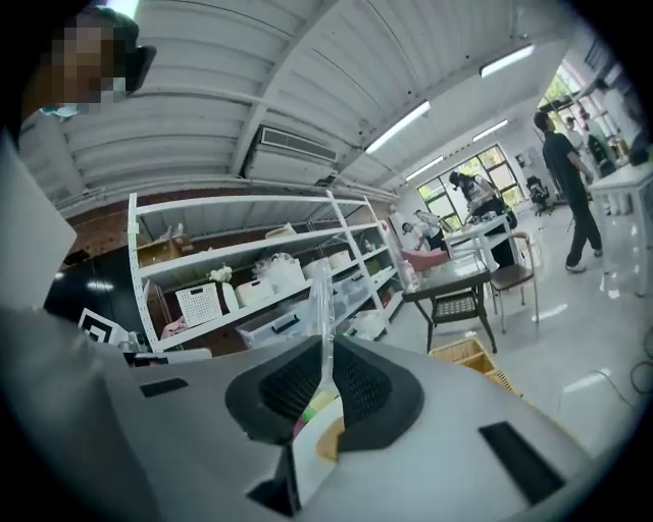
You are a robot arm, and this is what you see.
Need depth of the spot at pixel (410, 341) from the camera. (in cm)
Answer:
Around 141 centimetres.
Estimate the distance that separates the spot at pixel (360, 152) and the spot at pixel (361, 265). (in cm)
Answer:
I get 212 centimetres.
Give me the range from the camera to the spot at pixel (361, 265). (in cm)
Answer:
I'd say 186 centimetres.
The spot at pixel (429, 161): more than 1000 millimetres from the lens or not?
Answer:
Yes.
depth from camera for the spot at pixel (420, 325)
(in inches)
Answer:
Depth: 62 inches.
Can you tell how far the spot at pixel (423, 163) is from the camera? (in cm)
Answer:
Estimated at 349 centimetres.
